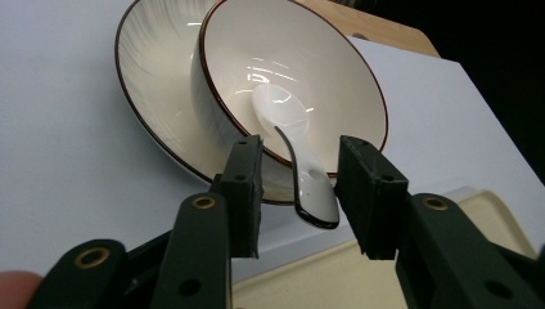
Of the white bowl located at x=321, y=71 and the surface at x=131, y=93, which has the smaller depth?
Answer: The surface at x=131, y=93
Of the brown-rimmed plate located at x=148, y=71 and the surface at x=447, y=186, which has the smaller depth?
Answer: The brown-rimmed plate located at x=148, y=71
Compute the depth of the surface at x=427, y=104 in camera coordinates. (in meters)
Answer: Approximately 0.371 meters
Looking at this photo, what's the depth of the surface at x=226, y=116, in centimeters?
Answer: Approximately 11.1 centimeters
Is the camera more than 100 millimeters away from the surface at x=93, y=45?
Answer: Yes
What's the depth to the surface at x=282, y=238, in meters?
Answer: Approximately 0.179 meters
